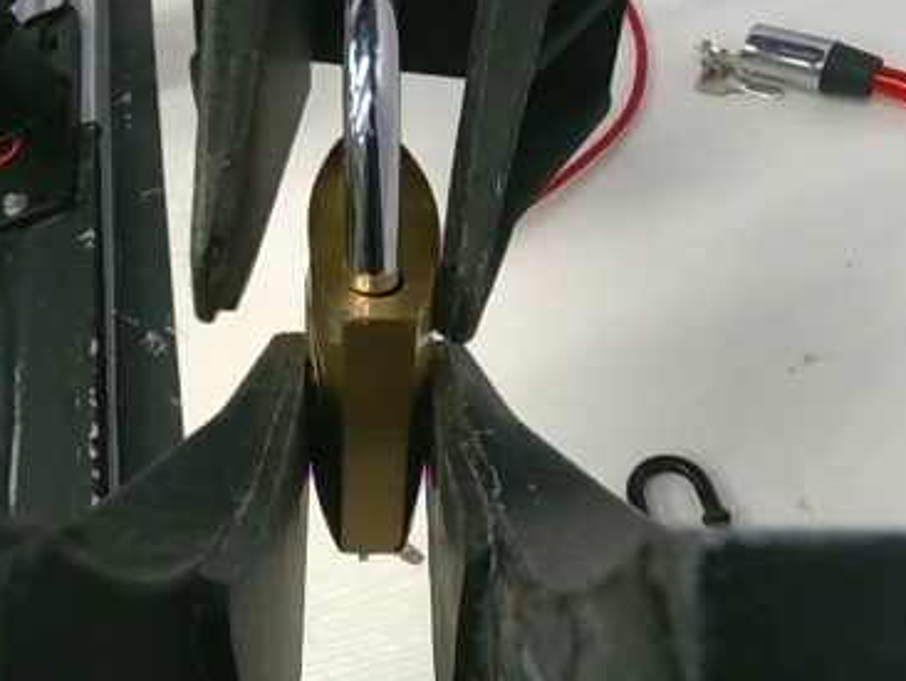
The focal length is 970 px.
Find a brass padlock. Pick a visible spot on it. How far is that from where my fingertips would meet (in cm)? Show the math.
Where the fingertips would meet: at (373, 360), depth ≈ 14.9 cm
Brass padlock: at (372, 204), depth ≈ 10.7 cm
Ahead = object depth − fingertip depth = 10.7 − 14.9 = -4.2 cm
Right of the fingertips ≈ 0.0 cm
Down from the fingertips ≈ -2.2 cm
Distance = √(ahead² + right² + down²) = √((-4.2)² + 0.0² + (-2.2)²) = 4.7 cm
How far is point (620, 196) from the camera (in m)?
0.46
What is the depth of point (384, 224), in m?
0.11
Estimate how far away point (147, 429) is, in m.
0.46
